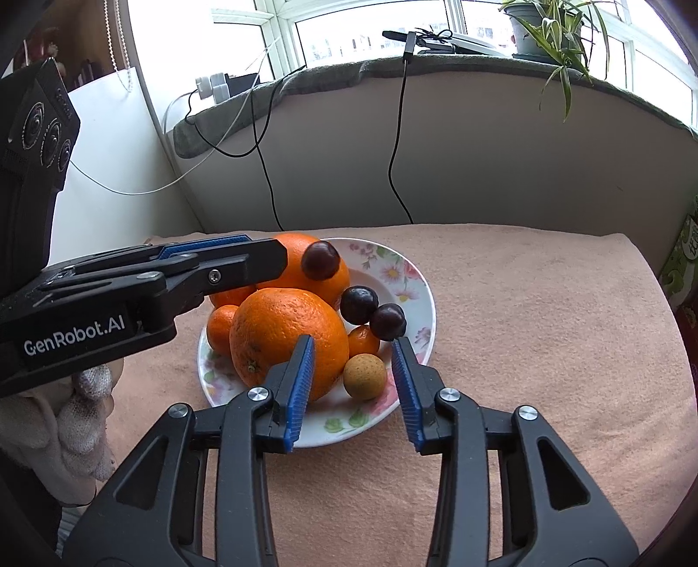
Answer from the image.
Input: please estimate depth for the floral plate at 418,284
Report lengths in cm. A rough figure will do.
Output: around 19 centimetres
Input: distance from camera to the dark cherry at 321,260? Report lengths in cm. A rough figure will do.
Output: around 17 centimetres
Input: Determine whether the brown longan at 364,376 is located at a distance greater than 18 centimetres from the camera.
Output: nope
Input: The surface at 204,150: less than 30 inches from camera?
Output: yep
